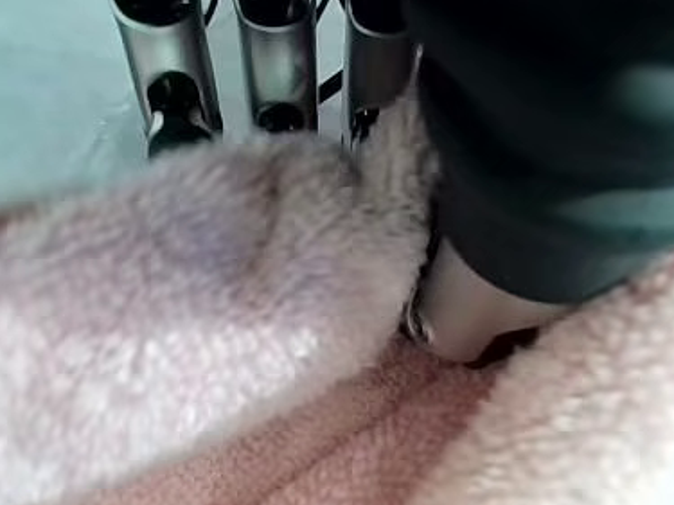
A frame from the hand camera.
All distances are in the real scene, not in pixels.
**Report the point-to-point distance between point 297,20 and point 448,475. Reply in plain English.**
Looks like 0.096 metres.

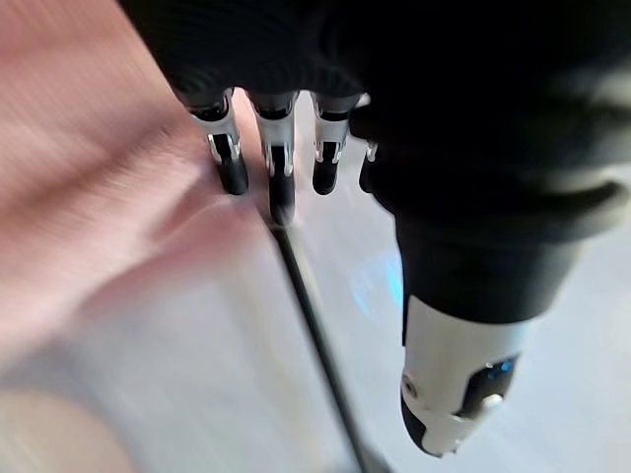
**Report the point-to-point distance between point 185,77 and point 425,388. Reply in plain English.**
Looks like 0.116 metres.

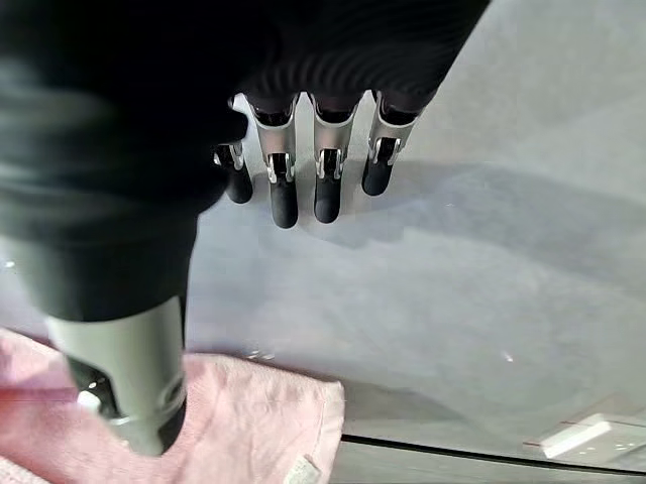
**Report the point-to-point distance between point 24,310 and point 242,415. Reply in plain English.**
Looks like 0.206 metres.

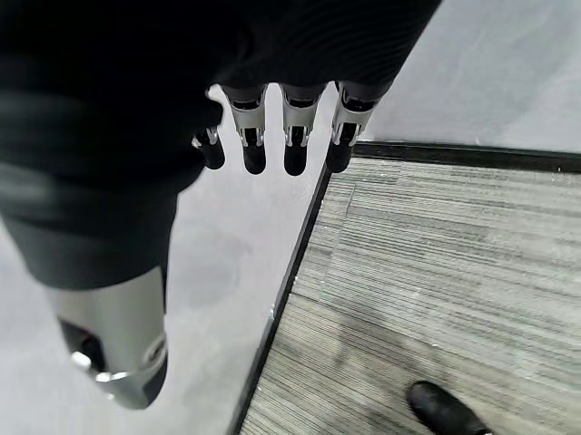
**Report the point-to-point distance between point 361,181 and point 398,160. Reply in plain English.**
Looks like 0.095 metres.

